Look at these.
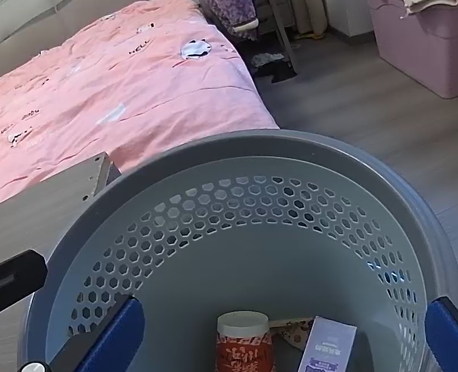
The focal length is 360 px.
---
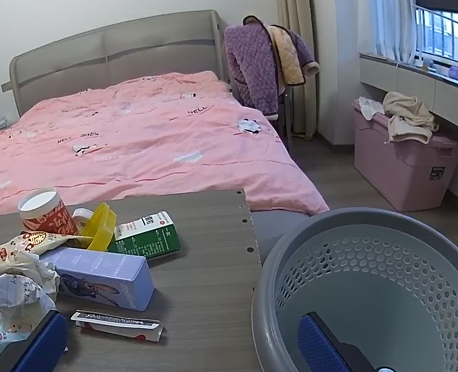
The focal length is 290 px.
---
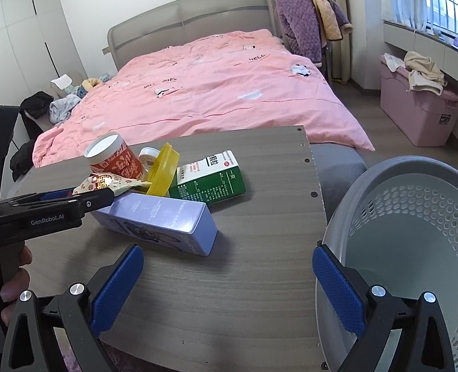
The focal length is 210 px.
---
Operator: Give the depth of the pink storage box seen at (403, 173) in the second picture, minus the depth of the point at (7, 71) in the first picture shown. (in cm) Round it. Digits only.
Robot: -74
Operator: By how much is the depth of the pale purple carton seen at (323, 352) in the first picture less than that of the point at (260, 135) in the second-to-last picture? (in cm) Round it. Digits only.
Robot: 66
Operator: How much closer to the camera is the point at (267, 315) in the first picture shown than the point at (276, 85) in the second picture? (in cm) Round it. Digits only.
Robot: 110
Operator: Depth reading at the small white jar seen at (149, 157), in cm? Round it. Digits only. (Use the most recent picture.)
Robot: 26
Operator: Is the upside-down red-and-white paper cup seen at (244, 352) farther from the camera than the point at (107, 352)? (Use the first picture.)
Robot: yes
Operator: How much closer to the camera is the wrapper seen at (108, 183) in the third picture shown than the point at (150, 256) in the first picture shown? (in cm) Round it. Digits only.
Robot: 10
